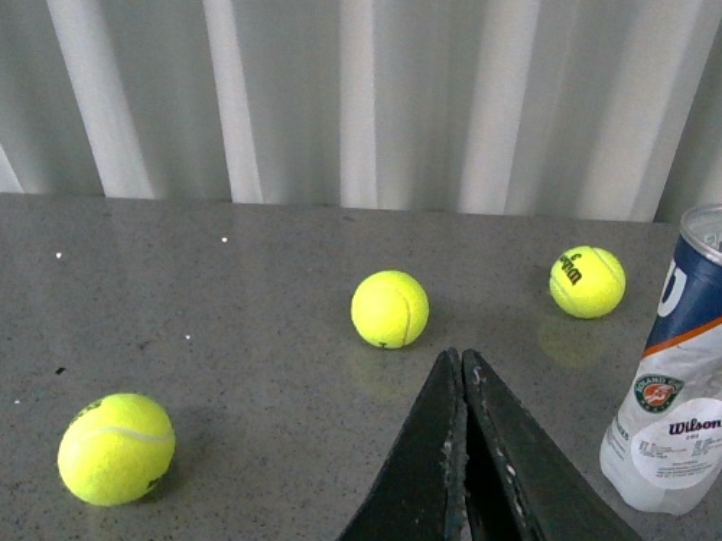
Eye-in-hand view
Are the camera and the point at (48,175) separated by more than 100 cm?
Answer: No.
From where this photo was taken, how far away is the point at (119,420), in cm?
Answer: It's roughly 36.3 cm from the lens.
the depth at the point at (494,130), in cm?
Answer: Its depth is about 63.8 cm.
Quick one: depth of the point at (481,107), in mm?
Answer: Looks like 628 mm.
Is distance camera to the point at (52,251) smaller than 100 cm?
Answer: Yes.
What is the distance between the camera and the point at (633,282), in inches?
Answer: Looks like 23.6 in.
